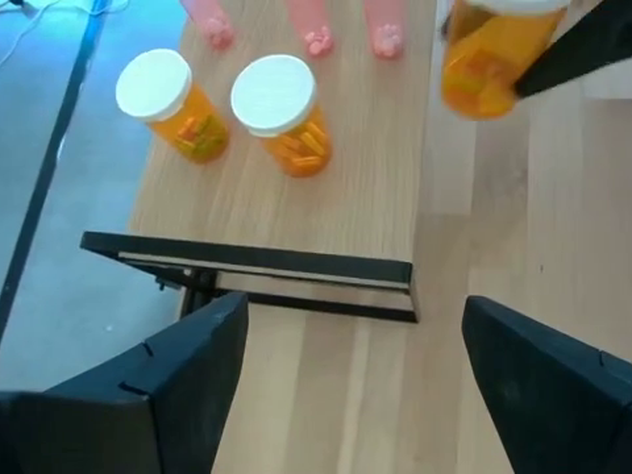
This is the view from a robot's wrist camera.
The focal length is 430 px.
[request] Is the white cap at 275,90 small enough across to fit a 2.5 centimeters opening?
[reply] no
[request] Seen from the camera, which is farther off, the white cap at 275,90 or the orange bottle at 500,32?
[reply] the white cap
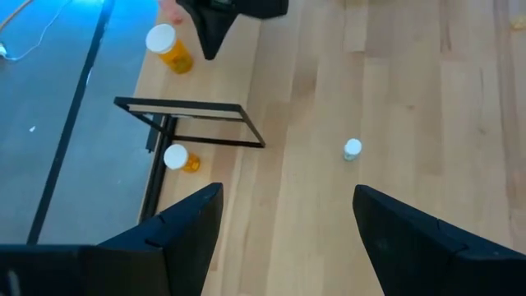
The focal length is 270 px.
[request] Is the small bottle at 165,45 small enough across to fit a 6.7 centimeters opening?
[reply] yes
